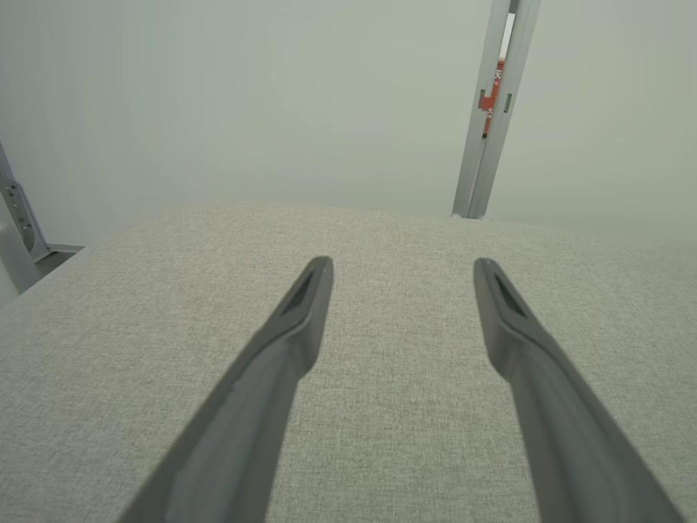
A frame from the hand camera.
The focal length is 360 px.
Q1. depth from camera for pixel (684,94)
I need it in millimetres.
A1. Looks like 584 mm.

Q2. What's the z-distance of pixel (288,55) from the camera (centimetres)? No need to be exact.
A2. I'd say 65 cm.

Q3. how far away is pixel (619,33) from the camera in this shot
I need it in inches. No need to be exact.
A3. 22 in, roughly.

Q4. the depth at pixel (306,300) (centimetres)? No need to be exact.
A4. It's 9 cm away.

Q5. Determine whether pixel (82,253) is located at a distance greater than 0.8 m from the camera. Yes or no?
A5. No.

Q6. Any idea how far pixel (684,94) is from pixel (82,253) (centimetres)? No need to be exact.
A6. Close to 100 cm.

